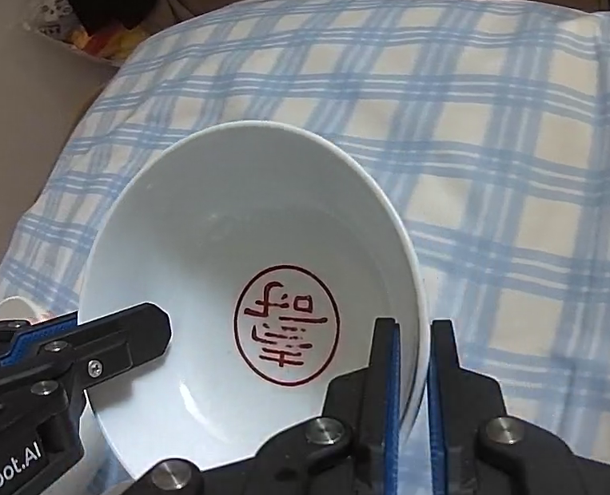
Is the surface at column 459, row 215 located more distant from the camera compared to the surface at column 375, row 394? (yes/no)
yes
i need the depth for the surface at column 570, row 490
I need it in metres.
0.059 meters
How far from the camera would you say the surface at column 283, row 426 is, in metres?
0.163 meters
